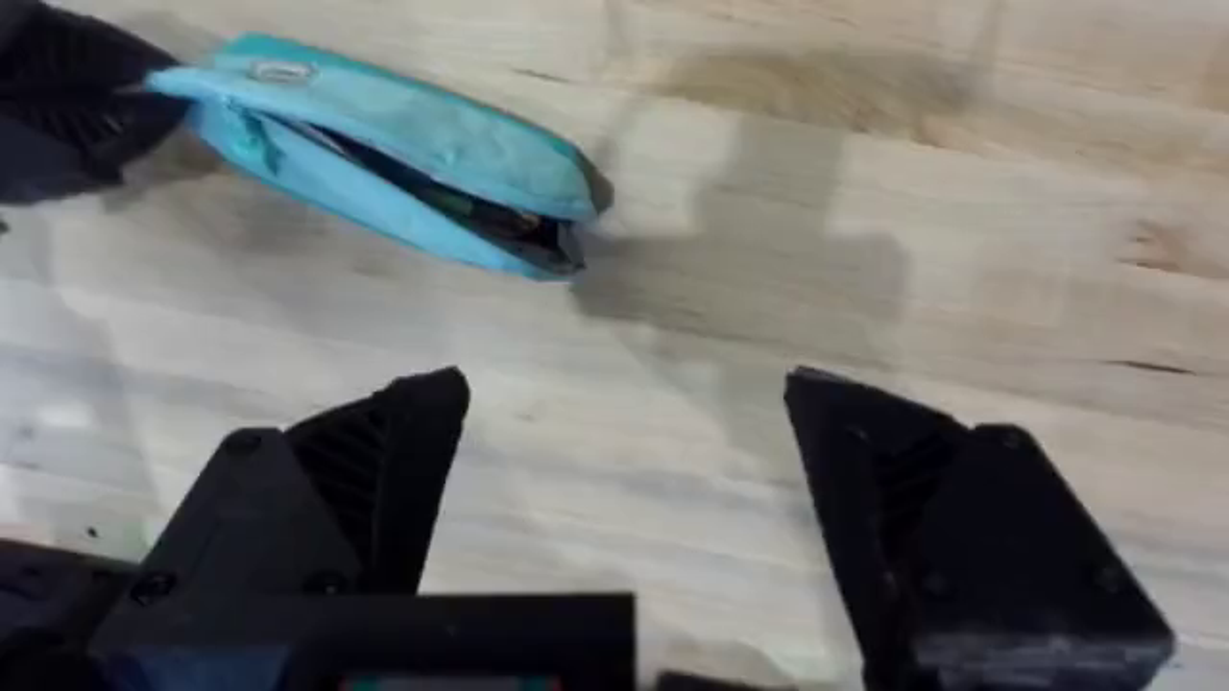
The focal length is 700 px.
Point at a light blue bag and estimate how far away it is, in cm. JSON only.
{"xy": [377, 144], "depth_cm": 32.8}
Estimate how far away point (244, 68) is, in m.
0.365
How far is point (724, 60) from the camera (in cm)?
39.6
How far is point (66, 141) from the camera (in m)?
0.325
